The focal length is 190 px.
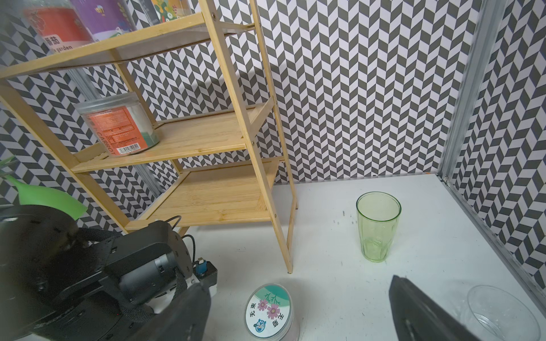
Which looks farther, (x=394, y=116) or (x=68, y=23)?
(x=394, y=116)

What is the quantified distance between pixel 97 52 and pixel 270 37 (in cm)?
40.1

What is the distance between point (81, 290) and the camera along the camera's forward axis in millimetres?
177

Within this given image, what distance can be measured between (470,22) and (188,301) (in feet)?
2.350

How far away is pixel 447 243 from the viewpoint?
44.8cm

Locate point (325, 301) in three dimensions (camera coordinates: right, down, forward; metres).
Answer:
(0.073, 0.228, 0.382)

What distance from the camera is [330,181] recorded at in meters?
0.695

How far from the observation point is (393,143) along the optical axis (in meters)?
0.627

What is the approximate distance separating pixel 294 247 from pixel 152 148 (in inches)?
14.77

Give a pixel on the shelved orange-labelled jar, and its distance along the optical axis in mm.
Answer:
[118, 130], 312 mm

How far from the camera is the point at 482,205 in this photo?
520mm

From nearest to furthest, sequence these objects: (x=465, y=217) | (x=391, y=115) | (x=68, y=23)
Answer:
(x=68, y=23) < (x=465, y=217) < (x=391, y=115)

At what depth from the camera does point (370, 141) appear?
2.074 feet

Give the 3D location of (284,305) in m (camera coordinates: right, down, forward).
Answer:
(-0.007, 0.195, 0.316)

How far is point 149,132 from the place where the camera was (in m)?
0.343

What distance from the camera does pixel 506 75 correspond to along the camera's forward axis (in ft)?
1.387

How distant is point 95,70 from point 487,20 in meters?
1.091

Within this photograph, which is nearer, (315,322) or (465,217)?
(315,322)

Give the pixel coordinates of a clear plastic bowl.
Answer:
(508, 313)
